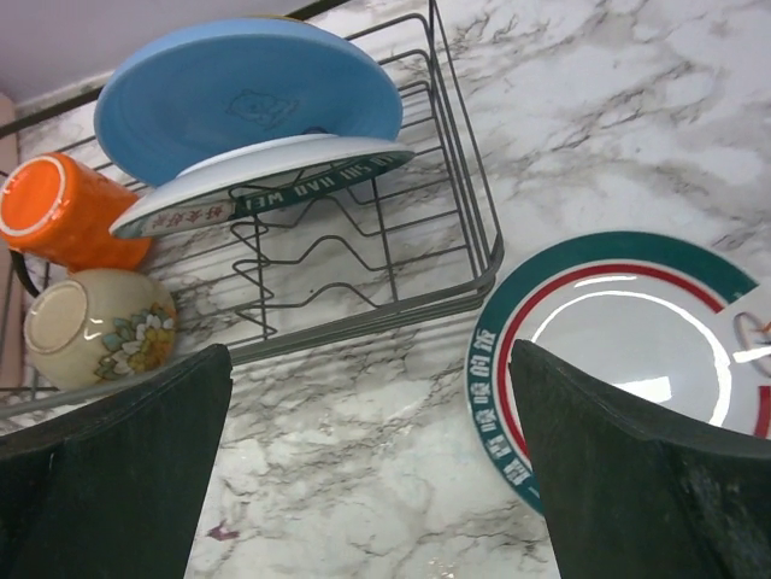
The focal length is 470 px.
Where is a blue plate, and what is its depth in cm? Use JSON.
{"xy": [212, 89], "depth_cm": 27.8}
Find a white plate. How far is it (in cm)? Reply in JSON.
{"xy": [295, 169], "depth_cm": 24.8}
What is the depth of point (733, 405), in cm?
28.2
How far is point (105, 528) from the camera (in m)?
0.083
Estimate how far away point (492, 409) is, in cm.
31.2
